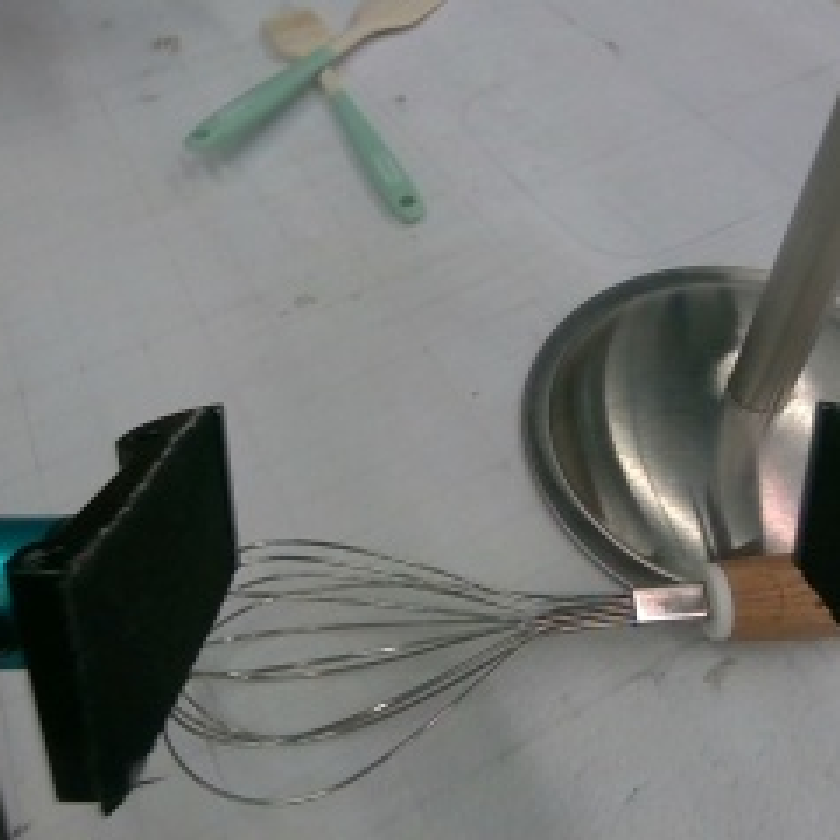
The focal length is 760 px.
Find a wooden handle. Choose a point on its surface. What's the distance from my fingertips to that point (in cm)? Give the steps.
Where the fingertips would meet: at (497, 462), depth ≈ 11.2 cm
Wooden handle: at (778, 610), depth ≈ 19.5 cm
Forward = object depth - fingertip depth = 19.5 - 11.2 = 8.3 cm
Right of the fingertips ≈ 7.9 cm
Down from the fingertips ≈ 4.3 cm
Straight-line distance = √(forward² + right² + down²) = √(8.3² + 7.9² + 4.3²) = 12.2 cm
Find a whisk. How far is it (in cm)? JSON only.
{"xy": [341, 610], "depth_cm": 22.6}
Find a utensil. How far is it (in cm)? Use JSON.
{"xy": [390, 176], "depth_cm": 33.7}
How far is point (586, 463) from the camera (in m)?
0.25
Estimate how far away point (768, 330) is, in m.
0.22
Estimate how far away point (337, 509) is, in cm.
24.7
